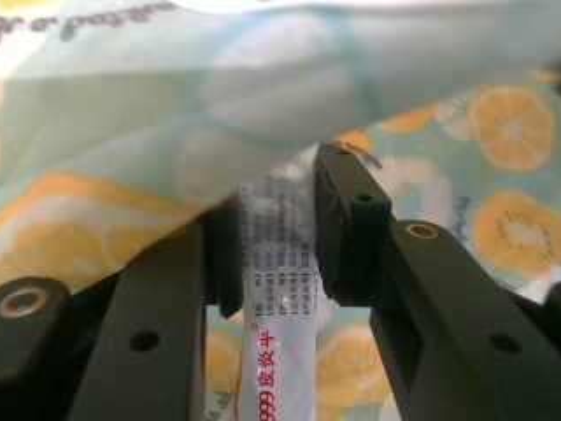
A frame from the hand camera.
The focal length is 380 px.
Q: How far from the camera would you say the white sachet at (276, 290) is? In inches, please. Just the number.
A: 3.6
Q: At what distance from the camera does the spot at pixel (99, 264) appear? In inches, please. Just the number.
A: 2.8
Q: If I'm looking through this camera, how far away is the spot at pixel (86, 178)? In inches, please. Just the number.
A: 2.8
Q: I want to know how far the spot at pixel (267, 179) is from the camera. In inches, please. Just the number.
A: 3.7
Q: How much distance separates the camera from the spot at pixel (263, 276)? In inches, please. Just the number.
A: 3.6
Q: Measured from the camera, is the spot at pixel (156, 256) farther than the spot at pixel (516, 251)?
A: no
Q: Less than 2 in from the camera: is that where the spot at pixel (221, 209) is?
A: no
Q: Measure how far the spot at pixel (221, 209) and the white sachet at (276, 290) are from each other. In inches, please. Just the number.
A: 0.9
